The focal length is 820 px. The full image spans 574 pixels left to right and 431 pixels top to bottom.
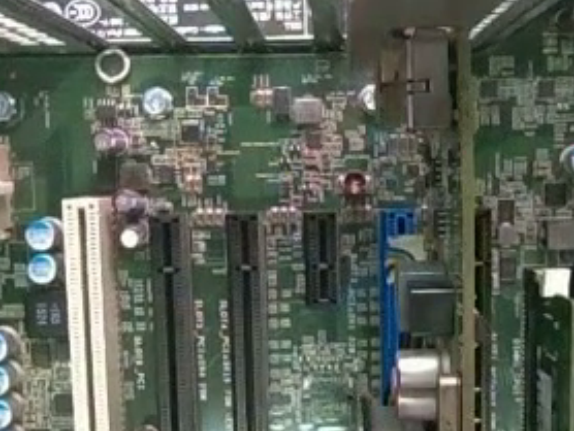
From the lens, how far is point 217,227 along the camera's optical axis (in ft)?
0.736

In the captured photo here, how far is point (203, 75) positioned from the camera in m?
0.223

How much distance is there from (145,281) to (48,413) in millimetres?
46

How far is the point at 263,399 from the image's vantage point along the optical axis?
0.224 metres

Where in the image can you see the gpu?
(420, 368)

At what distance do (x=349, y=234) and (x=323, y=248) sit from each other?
0.011 meters

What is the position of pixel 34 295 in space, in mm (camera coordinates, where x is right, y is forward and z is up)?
(-67, 223, -22)

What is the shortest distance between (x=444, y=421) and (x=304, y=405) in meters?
0.101

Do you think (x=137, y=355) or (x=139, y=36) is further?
(x=137, y=355)

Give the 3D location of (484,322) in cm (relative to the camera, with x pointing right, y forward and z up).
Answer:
(5.4, 21.9, -3.0)

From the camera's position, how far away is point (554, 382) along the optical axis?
0.209 meters

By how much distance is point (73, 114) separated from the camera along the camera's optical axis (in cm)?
22.5

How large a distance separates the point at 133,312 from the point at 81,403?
0.027 meters

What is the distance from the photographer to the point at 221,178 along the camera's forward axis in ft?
0.734

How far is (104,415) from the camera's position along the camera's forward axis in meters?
0.216

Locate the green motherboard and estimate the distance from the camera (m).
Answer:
(267, 345), 0.224 m

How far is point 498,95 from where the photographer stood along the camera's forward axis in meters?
0.218

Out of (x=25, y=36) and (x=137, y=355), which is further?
(x=137, y=355)
